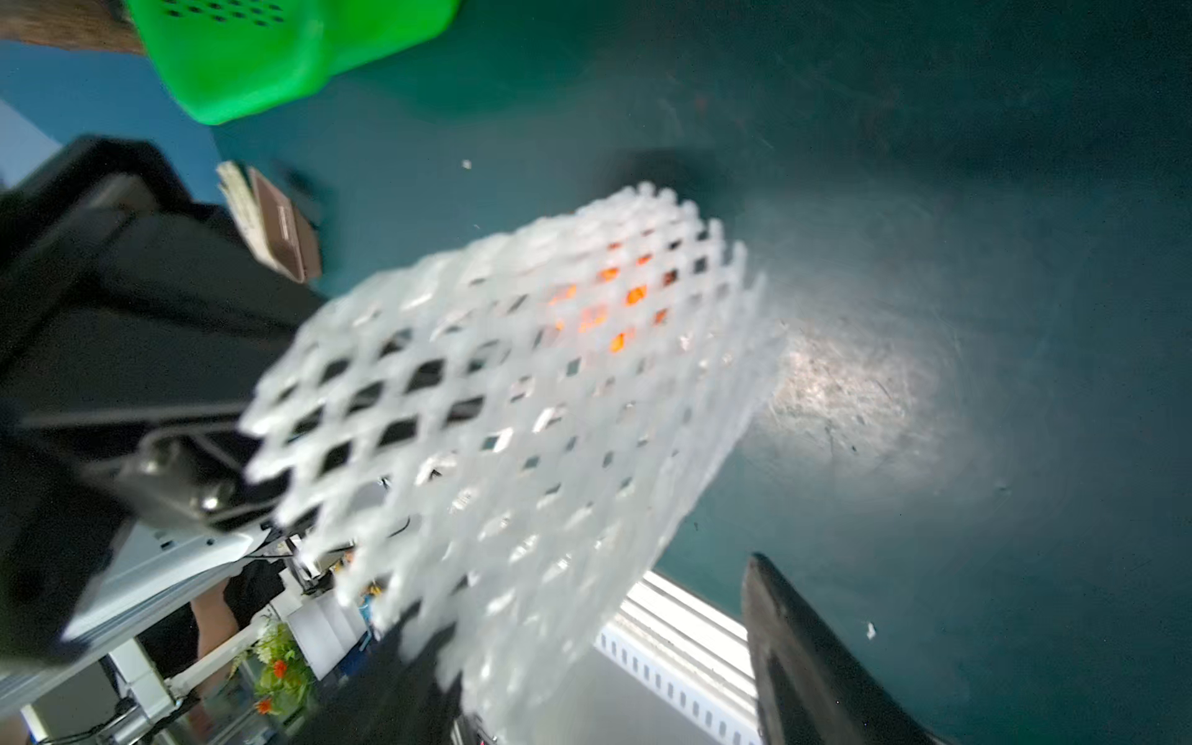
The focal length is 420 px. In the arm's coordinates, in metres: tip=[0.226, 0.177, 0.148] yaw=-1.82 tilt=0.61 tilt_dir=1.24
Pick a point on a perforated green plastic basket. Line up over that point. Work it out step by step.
Perforated green plastic basket: pixel (242, 55)
Where the gripper would land: (599, 590)
Gap right in the image ≈ -0.394 m
Gap up in the image ≈ 0.145 m
Image right, in the arm's axes = (cos(yaw), sin(yaw)) = (cos(-1.82), sin(-1.82)) = (-0.247, -0.969)
Image up, in the arm's axes = (-sin(yaw), cos(yaw)) = (0.969, -0.247)
Move = gap right · image right + gap up · image up = -0.394 · (-0.247, -0.969) + 0.145 · (0.969, -0.247) = (0.238, 0.346) m
Target = tip + move = (0.226, 0.177) + (0.238, 0.346) = (0.464, 0.523) m
Length of the move = √(0.238² + 0.346²) = 0.420 m
Lined up already (within 0.02 m)? 0.420 ≥ 0.02, so no
